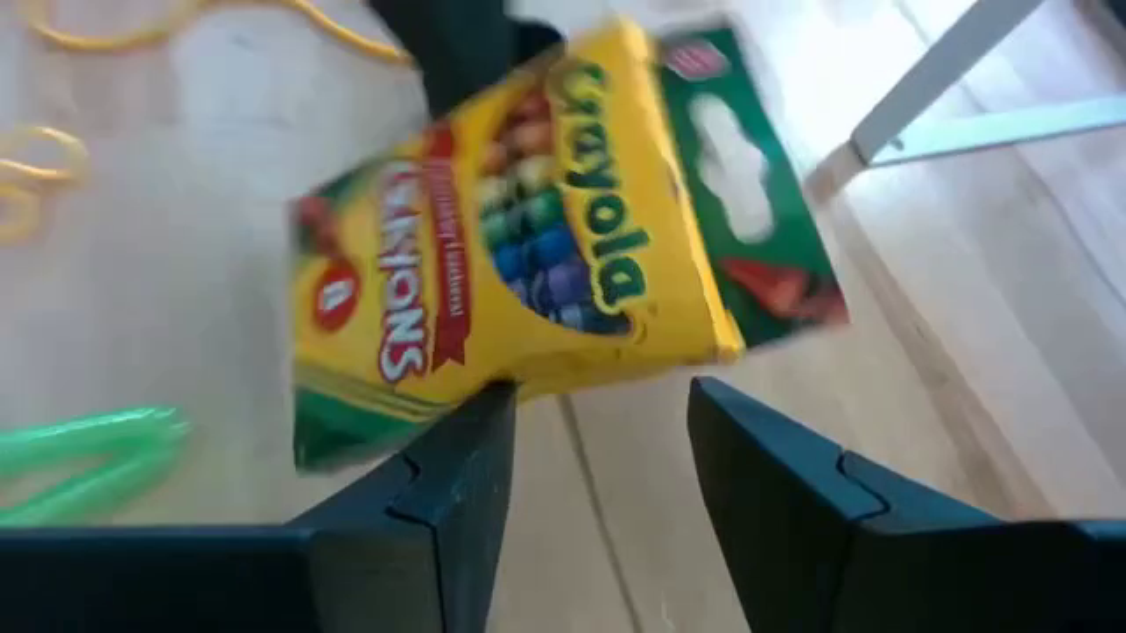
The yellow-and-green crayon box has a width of six centimetres.
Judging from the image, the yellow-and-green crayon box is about ten centimetres long.
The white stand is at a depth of twenty-one centimetres.
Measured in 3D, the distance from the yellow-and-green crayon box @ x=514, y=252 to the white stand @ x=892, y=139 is eighteen centimetres.
